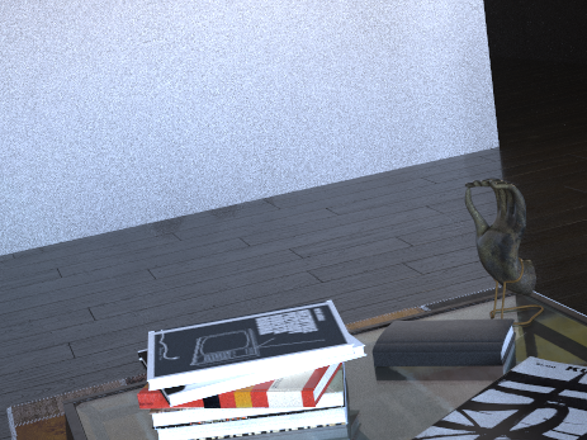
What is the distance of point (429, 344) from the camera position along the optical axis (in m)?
1.59

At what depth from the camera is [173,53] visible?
14.7 feet

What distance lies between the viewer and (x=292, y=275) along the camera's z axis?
11.6 ft

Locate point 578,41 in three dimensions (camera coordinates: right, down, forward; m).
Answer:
(1.74, -1.09, 7.04)

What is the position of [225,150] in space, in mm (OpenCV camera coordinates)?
(-283, -287, 4615)

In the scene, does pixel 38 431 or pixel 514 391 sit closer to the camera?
pixel 514 391

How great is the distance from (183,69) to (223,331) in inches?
121

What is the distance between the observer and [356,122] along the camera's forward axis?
4776 mm

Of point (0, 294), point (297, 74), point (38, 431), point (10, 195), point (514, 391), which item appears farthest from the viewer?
point (297, 74)

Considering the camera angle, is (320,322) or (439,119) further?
(439,119)

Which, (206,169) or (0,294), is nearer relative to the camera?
(0,294)

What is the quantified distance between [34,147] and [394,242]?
60.3 inches

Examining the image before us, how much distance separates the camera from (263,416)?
4.70 ft

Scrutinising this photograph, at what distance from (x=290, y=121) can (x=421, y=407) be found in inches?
130

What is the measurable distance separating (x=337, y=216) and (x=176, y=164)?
29.9 inches

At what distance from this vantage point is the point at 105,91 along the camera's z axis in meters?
4.42

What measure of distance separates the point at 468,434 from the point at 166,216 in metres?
3.39

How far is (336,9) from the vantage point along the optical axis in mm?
4659

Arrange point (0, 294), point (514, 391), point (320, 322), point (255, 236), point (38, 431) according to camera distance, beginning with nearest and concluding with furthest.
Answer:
point (514, 391)
point (320, 322)
point (38, 431)
point (0, 294)
point (255, 236)

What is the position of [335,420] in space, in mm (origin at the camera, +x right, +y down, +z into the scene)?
(52, 255, 1439)

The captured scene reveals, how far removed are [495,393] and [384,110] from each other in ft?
11.5

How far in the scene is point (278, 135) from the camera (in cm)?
468

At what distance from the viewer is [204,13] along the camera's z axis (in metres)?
4.49
